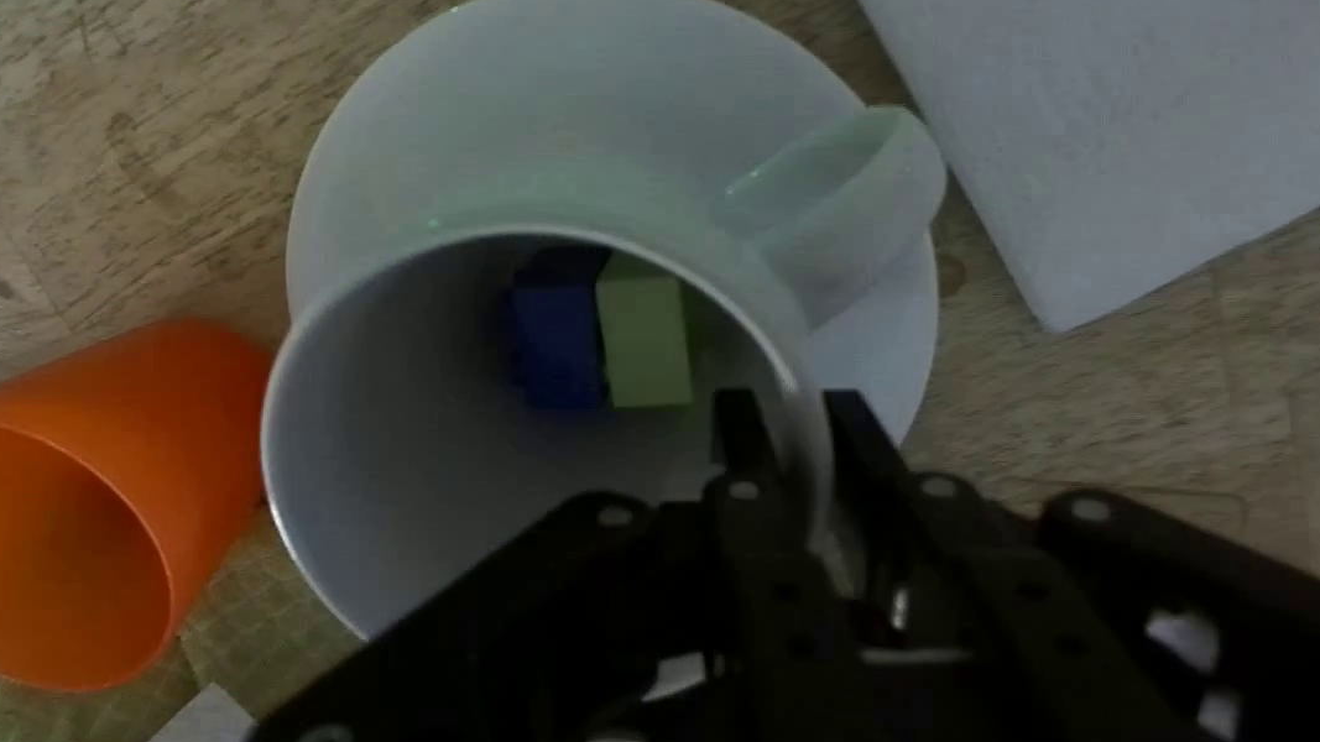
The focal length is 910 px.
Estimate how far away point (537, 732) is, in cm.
10.3
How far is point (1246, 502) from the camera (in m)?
0.26
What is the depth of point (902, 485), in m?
0.13
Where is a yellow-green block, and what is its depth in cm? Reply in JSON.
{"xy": [646, 365], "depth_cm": 20.7}
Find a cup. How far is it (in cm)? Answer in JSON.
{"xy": [57, 501], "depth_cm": 25.6}
